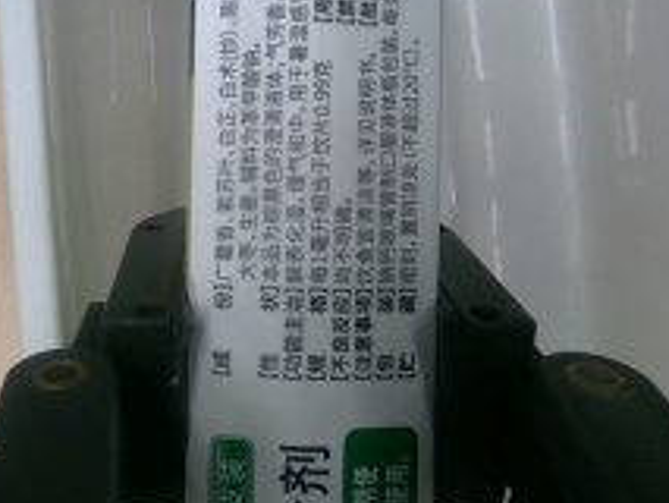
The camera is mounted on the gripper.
the point at <576, 319> or the point at <340, 174> nearer camera - the point at <340, 174>
nearest pick (the point at <651, 117>, the point at <384, 89>) - the point at <384, 89>
the point at <174, 83> depth estimate - 238mm
the point at <658, 293> z-depth - 274mm
the point at <576, 319> → the point at <658, 293> length - 32mm
lens-to-point at <626, 51> distance - 272mm
